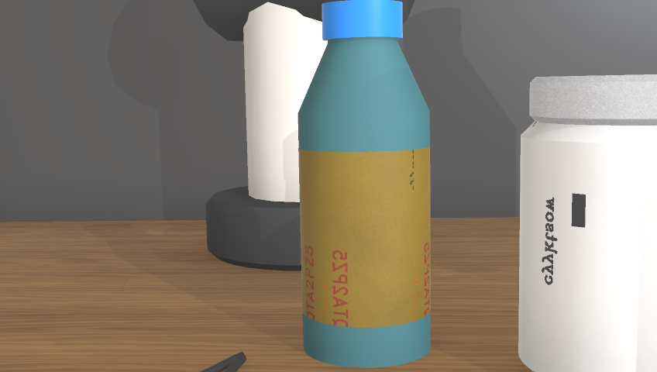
Prompt: What distance is there between the bottle located at 365,194 and the surface at 271,190?
A: 0.34 meters B: 0.19 meters
Response: B: 0.19 meters

Prompt: Find which of the surface at 313,68 and the bottle located at 365,194 lies farther from the camera.
A: the surface at 313,68 B: the bottle located at 365,194
Response: A: the surface at 313,68

Prompt: I'd like the distance from the camera to the surface at 271,190.
A: 0.30 meters B: 0.48 meters
Response: B: 0.48 meters

